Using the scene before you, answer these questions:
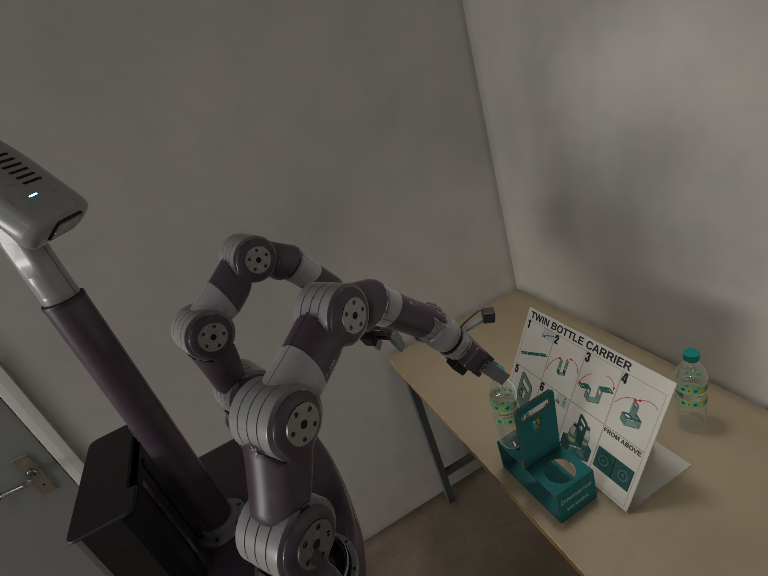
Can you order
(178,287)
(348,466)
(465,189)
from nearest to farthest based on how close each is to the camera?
(178,287) → (465,189) → (348,466)

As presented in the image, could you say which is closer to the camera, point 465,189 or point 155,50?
point 155,50

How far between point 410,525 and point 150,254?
4.978 ft

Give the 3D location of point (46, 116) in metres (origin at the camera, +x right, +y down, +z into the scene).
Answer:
(-0.808, -0.411, 1.104)

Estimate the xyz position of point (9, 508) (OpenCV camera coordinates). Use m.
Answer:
(-1.102, 0.649, 1.357)

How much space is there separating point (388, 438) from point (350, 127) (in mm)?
1188

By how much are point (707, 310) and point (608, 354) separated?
0.312 m

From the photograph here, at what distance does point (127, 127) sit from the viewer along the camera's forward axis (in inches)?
46.27

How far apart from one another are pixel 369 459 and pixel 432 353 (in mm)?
550

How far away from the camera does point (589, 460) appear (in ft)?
3.438

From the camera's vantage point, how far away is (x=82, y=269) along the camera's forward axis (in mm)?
1235

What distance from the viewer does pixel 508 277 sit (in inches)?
72.29

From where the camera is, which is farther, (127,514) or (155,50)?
(155,50)

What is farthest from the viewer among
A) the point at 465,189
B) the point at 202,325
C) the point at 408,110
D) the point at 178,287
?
the point at 465,189

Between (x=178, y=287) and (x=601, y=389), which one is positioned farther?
(x=178, y=287)

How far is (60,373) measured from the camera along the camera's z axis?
4.247ft

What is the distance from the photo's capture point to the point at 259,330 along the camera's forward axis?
4.886 ft

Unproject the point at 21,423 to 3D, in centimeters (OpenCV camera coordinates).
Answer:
(-102.0, 38.1, 129.7)

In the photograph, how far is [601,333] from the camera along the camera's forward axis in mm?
1469

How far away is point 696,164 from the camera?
3.211 ft

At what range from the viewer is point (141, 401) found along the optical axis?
652mm

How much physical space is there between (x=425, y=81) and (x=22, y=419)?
1533 mm

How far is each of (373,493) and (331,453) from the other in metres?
0.311
